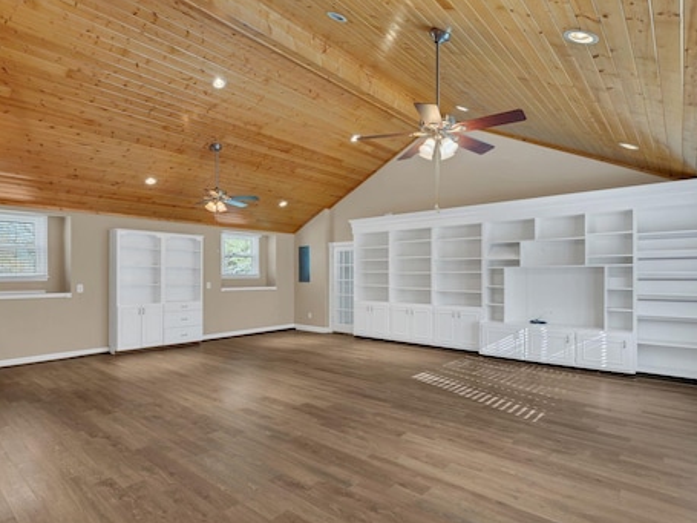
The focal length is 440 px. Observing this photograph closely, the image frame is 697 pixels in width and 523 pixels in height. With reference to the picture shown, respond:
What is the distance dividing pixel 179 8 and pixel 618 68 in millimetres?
3406

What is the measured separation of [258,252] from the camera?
34.0 feet

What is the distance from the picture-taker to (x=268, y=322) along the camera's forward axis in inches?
398

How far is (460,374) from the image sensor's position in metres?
5.86

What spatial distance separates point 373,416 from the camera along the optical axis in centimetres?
420

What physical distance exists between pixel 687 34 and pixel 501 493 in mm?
2621

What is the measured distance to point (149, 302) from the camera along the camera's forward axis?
771cm

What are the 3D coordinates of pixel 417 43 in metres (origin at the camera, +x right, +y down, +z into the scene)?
(0.54, -1.71, 3.53)

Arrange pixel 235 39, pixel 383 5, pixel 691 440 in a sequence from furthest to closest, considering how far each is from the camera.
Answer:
1. pixel 235 39
2. pixel 691 440
3. pixel 383 5

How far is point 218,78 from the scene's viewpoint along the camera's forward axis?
4.91 m

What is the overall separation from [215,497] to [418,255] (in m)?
6.49

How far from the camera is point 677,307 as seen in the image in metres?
5.59

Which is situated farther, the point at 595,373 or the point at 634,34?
the point at 595,373

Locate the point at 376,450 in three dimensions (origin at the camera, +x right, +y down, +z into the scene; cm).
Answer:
(21, 148, 340)

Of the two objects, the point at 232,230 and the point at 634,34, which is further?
the point at 232,230

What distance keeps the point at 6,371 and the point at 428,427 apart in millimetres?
5850

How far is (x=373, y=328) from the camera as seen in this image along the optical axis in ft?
28.9

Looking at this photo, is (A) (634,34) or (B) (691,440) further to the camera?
(B) (691,440)

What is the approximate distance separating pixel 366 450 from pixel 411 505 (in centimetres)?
85

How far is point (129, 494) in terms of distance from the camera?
2.69 metres

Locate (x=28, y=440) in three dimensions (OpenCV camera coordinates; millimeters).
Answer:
(-2641, 1479, 3524)

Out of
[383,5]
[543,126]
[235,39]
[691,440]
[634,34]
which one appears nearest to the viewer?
[634,34]

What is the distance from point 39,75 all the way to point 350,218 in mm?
6275
